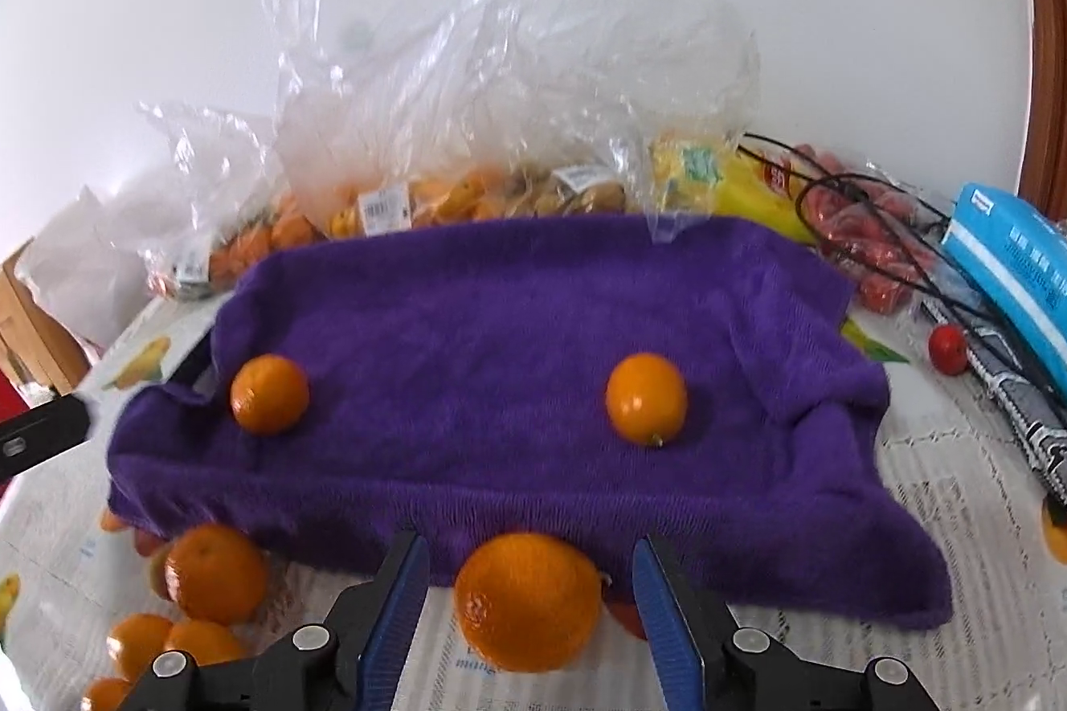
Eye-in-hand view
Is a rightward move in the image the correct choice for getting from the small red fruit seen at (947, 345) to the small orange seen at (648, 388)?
No
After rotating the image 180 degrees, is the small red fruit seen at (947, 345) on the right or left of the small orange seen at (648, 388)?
Left
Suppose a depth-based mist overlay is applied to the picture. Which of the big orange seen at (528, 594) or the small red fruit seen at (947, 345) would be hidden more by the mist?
The small red fruit
